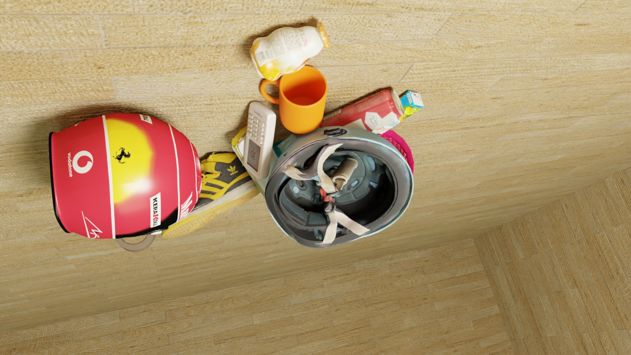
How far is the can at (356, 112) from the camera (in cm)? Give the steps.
Endpoints: (319, 127), (396, 93)
True size: about 16.6 cm
Size in pixels = sqrt((396 - 319)^2 + (127 - 93)^2) = 84 px
Focal length: about 450 px
Depth = focal length * true size / size in pixels = 450 * 16.6 / 84 = 88.9 cm
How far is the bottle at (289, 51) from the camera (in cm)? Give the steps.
Endpoints: (253, 64), (326, 32)
True size: about 11.2 cm
Size in pixels = sqrt((326 - 253)^2 + (64 - 32)^2) = 80 px
Depth = focal length * true size / size in pixels = 450 * 11.2 / 80 = 63.0 cm
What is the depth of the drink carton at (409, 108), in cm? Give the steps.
Endpoints: (373, 131), (421, 98)
True size: about 12.2 cm
Size in pixels = sqrt((421 - 373)^2 + (131 - 98)^2) = 58 px
Depth = focal length * true size / size in pixels = 450 * 12.2 / 58 = 94.7 cm
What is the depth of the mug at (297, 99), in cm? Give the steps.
Endpoints: (304, 65), (304, 133)
True size: about 11.5 cm
Size in pixels = 133 - 65 = 68 px
Depth = focal length * true size / size in pixels = 450 * 11.5 / 68 = 76.1 cm
